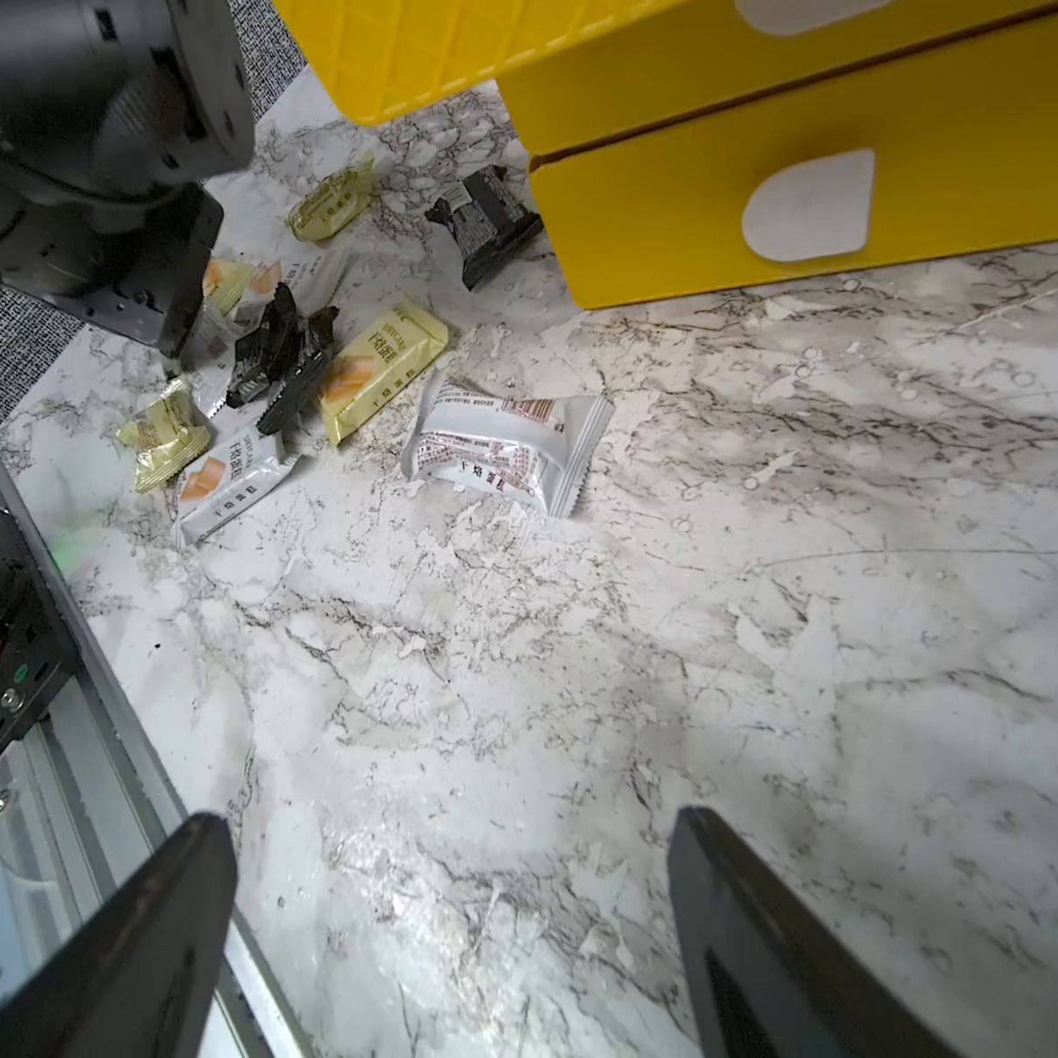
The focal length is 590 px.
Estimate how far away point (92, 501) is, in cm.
42.6
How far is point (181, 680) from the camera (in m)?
0.300
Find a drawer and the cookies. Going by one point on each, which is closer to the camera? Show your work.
Drawer: at (998, 138), depth: about 17.8 cm
Cookies: at (385, 367), depth: about 32.1 cm
Compare the depths: 17.8 < 32.1
Closer to the camera: drawer
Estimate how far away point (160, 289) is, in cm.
24.1
